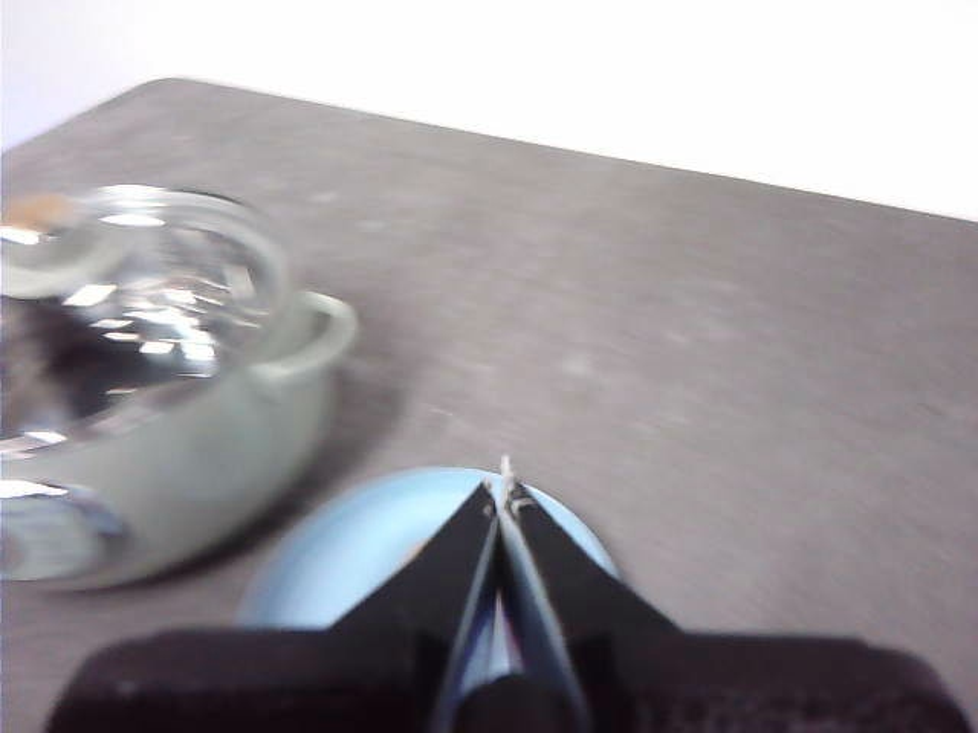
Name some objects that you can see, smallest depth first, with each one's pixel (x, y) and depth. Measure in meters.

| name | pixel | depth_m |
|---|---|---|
| blue plate | [358, 539] | 0.418 |
| glass pot lid | [115, 298] | 0.481 |

